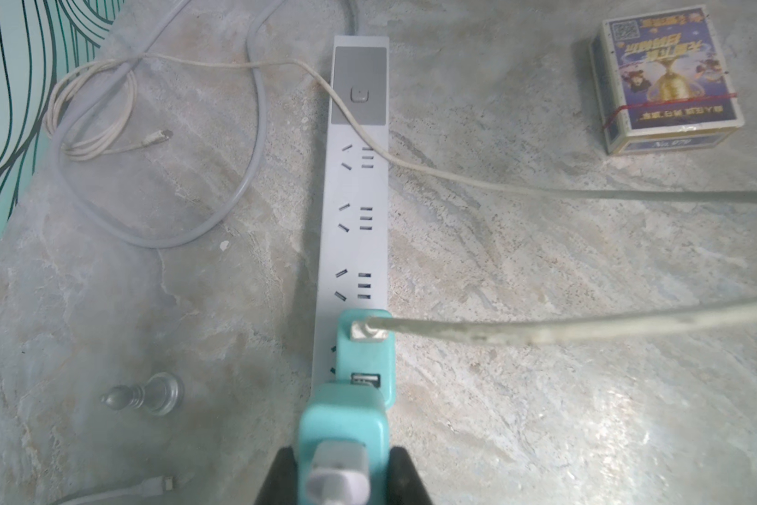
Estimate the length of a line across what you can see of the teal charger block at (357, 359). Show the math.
Actual span: about 2.6 cm
Endpoints: (336, 359), (395, 359)
Apparent span = 395 - 336 = 59 px
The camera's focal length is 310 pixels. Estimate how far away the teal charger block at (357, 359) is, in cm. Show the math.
Distance from the camera = focal length * actual span / apparent span = 310 * 2.6 / 59 = 13.7 cm
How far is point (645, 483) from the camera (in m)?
0.167
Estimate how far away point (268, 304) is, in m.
0.235
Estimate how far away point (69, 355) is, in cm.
26.1
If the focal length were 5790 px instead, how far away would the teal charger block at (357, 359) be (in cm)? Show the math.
Distance from the camera = focal length * actual span / apparent span = 5790 * 2.6 / 59 = 255.2 cm
